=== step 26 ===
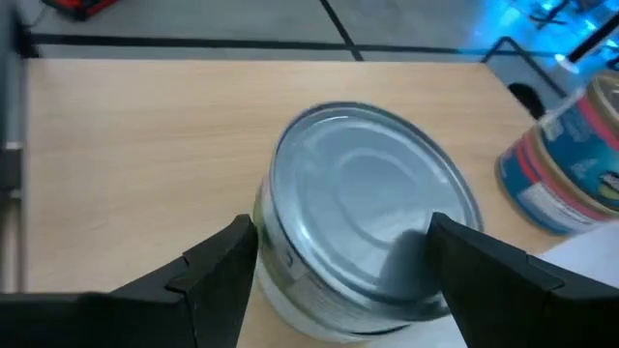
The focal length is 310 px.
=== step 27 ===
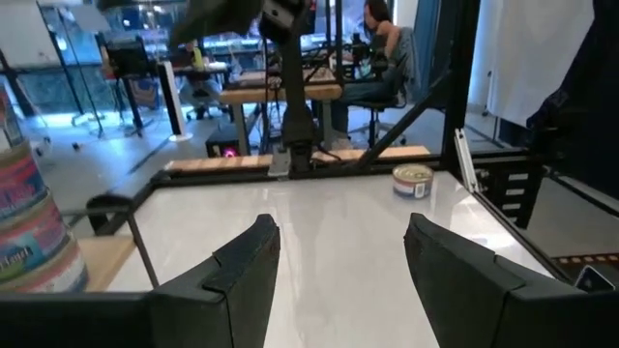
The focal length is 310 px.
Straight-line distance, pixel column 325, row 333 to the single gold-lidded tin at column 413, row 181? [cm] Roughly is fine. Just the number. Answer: 37
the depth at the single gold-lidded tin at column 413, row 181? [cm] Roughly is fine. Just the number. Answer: 64
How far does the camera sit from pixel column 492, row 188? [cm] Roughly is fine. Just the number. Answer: 78
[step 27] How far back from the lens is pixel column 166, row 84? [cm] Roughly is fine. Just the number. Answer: 350
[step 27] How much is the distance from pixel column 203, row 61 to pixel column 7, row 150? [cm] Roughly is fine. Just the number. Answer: 388
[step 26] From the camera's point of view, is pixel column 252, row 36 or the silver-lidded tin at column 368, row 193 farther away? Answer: pixel column 252, row 36
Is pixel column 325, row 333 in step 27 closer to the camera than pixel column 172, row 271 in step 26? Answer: No.
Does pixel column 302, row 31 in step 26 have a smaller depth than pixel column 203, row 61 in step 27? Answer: Yes.
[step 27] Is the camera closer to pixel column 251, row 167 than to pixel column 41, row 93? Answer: Yes.
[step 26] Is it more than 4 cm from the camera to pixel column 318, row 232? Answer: Yes.
